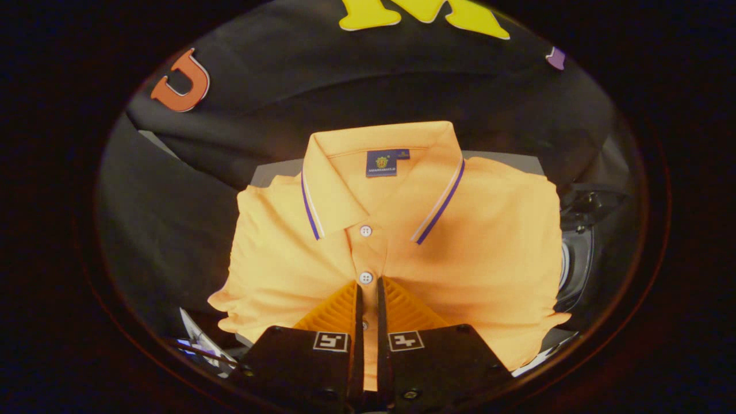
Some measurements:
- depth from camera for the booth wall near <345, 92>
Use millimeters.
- about 390 mm
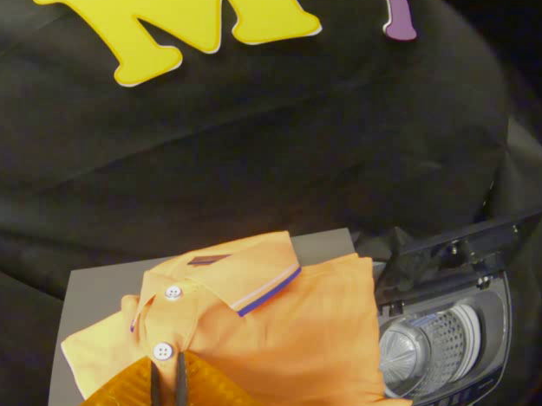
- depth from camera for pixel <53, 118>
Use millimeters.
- about 383 mm
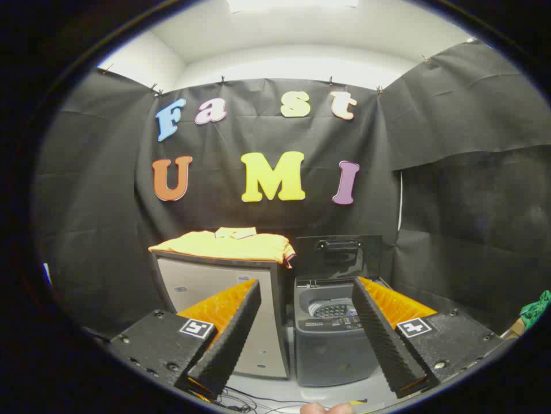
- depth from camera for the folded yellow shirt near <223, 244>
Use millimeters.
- about 551 mm
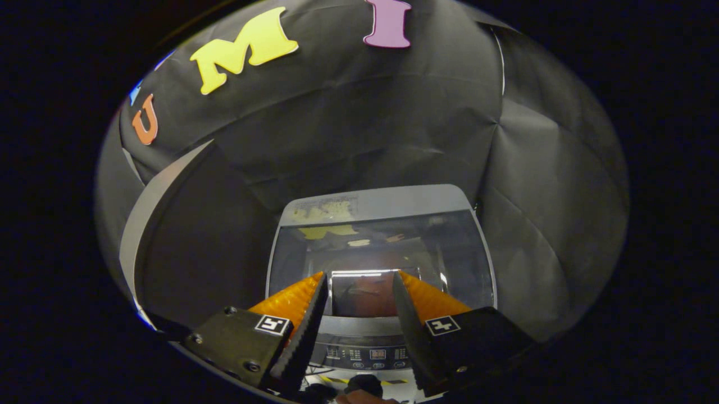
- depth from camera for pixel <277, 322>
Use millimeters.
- about 63 mm
